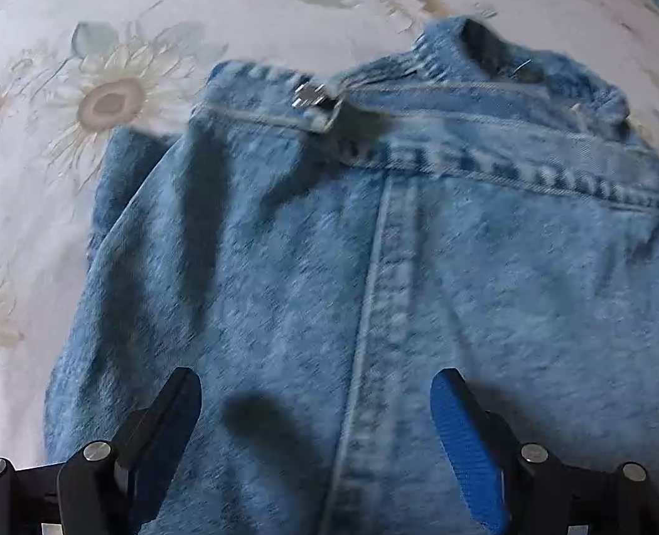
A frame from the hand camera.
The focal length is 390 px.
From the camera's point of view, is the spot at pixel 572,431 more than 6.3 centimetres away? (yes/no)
yes
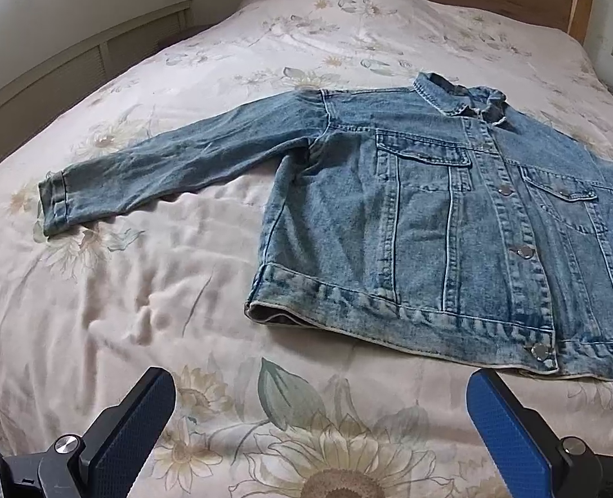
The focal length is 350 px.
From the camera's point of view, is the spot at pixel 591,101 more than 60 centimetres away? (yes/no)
yes
